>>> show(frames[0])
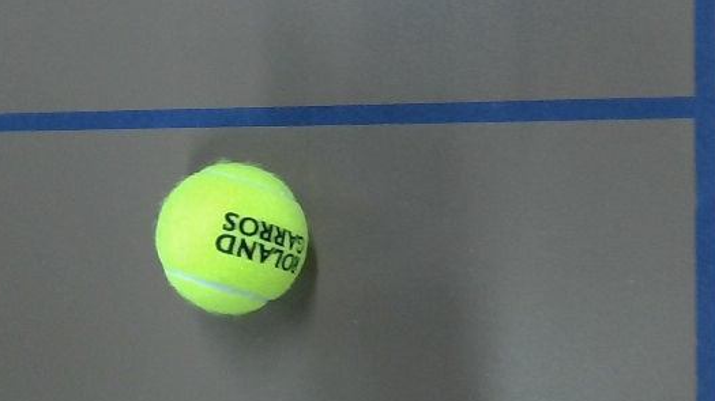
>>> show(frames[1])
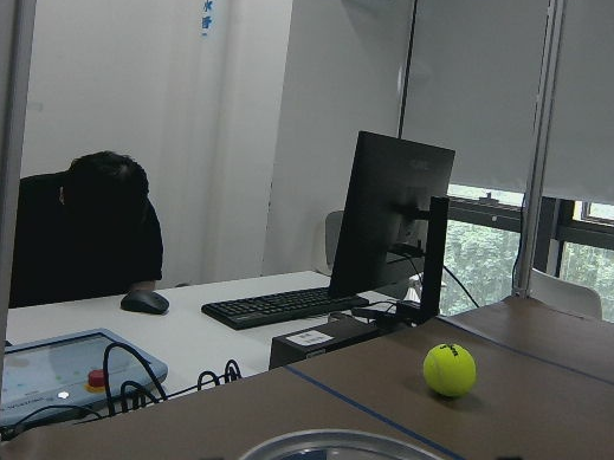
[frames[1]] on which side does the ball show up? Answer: right
